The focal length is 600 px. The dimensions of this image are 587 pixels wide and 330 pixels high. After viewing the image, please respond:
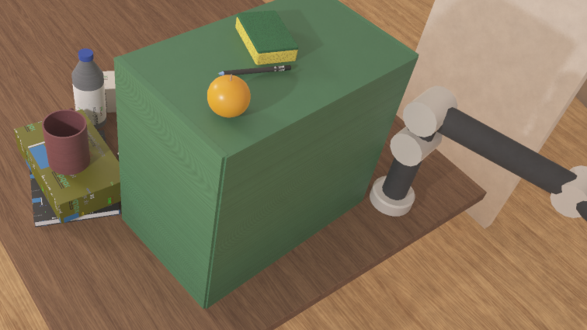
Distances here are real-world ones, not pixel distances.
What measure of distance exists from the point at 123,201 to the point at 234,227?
30.1 cm

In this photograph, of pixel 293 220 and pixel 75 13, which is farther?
pixel 75 13

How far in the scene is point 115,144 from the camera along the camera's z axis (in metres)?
1.351

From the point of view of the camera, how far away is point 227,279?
3.572ft

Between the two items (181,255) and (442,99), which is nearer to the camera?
(181,255)

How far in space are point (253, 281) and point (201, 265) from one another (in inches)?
6.62

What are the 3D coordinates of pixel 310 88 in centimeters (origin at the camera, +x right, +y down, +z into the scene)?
(2.6, -12.1, 96.3)

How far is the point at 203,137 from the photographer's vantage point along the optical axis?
0.844m

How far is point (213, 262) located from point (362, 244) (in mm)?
389

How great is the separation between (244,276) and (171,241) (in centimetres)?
15.8

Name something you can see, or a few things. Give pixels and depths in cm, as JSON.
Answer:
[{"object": "sponge", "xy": [266, 37], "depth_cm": 98.9}, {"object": "pen", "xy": [255, 70], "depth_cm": 96.0}, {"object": "mug", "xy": [66, 148], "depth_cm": 112.2}, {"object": "box", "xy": [75, 187], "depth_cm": 115.4}]

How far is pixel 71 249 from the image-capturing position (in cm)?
114.2

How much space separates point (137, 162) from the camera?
3.399 feet

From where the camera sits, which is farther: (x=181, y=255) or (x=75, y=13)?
(x=75, y=13)

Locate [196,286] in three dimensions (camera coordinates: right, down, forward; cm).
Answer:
(-17.6, 21.9, 108.1)

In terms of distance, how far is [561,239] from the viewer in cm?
268.0

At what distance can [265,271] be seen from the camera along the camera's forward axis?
1.185 m

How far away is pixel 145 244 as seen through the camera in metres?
1.179
